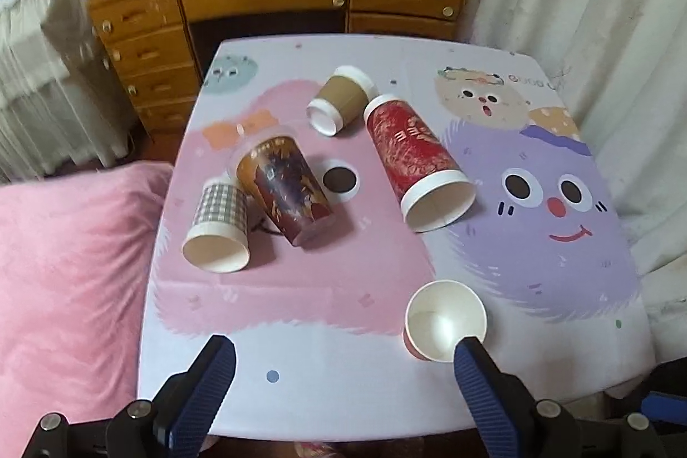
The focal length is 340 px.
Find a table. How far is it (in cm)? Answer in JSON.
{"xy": [333, 392], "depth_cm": 32.7}
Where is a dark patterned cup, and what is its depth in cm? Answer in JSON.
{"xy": [284, 184], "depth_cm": 35.0}
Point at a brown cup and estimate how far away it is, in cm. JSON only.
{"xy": [340, 100], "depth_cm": 43.2}
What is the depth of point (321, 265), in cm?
38.7
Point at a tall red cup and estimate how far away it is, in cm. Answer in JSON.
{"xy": [417, 162], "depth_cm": 35.7}
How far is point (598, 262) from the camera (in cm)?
39.9
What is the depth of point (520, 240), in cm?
40.9
